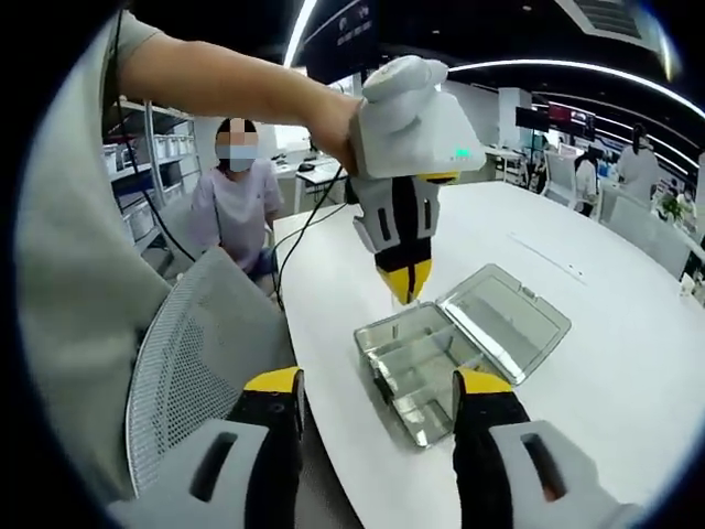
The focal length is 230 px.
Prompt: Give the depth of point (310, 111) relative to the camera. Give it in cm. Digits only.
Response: 16.0

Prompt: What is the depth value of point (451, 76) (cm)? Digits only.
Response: 362.4

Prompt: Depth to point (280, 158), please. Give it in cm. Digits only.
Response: 311.8

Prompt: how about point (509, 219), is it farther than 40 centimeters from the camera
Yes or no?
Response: Yes.

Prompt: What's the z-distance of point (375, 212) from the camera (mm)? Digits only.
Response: 178

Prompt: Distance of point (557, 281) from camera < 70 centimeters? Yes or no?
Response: Yes.

